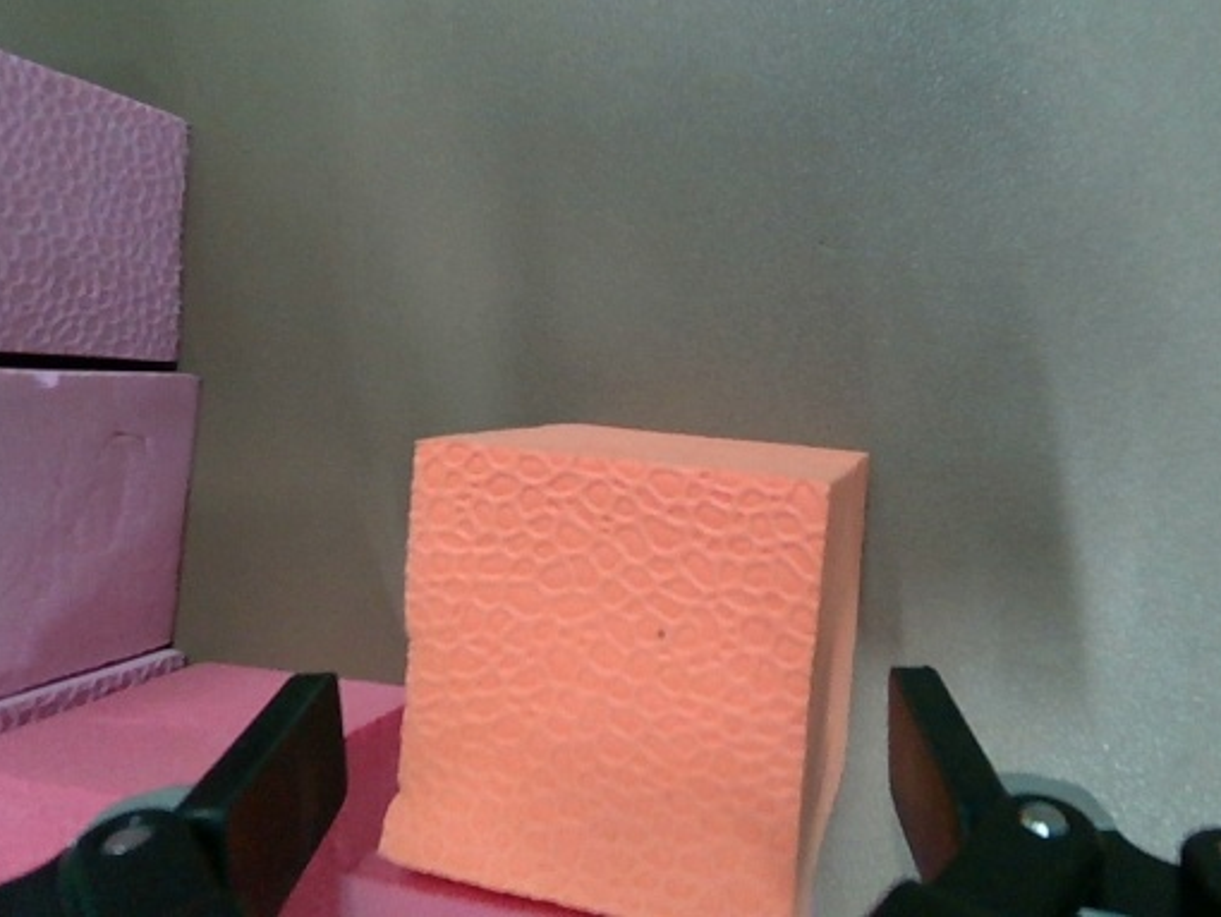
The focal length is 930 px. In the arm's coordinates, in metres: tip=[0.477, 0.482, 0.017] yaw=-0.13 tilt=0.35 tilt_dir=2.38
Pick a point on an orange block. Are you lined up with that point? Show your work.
Orange block: at (626, 678)
Going straight down, the gripper lands at: (617, 683)
Error right in the image ≈ 0.018 m
Error up in the image ≈ 0.012 m
Image right, in the arm's axes = (cos(yaw), sin(yaw)) = (cos(-0.13), sin(-0.13)) = (0.992, -0.130)
Image up, in the arm's axes = (-sin(yaw), cos(yaw)) = (0.130, 0.992)
Move = error right · image right + error up · image up = 0.018 · (0.992, -0.130) + 0.012 · (0.130, 0.992) = (0.019, 0.010) m
Target = tip + move = (0.477, 0.482) + (0.019, 0.010) = (0.496, 0.492) m
Length of the move = √(0.019² + 0.010²) = 0.021 m
Lined up (within 0.02 m)? 0.021 ≥ 0.02, so no
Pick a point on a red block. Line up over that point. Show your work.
Red block: at (168, 752)
Going straight down, the gripper lands at: (617, 683)
Error right in the image ≈ -0.074 m
Error up in the image ≈ -0.011 m
Image right, in the arm's axes = (cos(yaw), sin(yaw)) = (cos(-0.13), sin(-0.13)) = (0.992, -0.130)
Image up, in the arm's axes = (-sin(yaw), cos(yaw)) = (0.130, 0.992)
Move = error right · image right + error up · image up = -0.074 · (0.992, -0.130) + (-0.011) · (0.130, 0.992) = (-0.075, -0.001) m
Target = tip + move = (0.477, 0.482) + (-0.075, -0.001) = (0.402, 0.481) m
Length of the move = √((-0.075)² + (-0.001)²) = 0.075 m
Already lined up (within 0.02 m)? 0.075 ≥ 0.02, so no
